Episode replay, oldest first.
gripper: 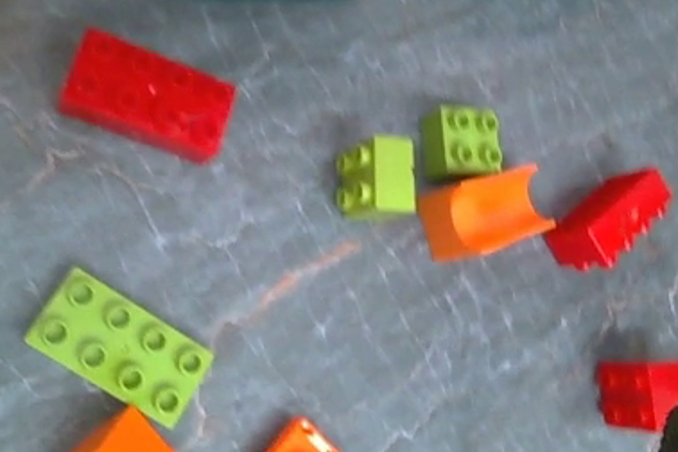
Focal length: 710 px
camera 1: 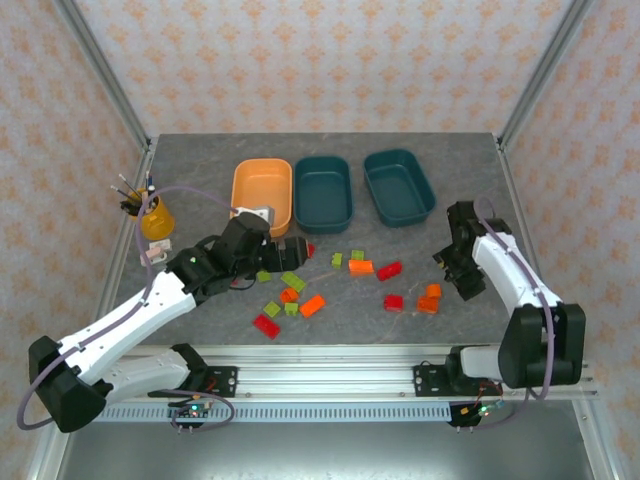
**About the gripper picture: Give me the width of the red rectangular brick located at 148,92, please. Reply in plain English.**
The breadth of the red rectangular brick located at 148,92 is about 3.5 centimeters.

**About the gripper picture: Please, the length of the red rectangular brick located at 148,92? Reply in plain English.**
At its longest, the red rectangular brick located at 148,92 measures roughly 6.4 centimeters.

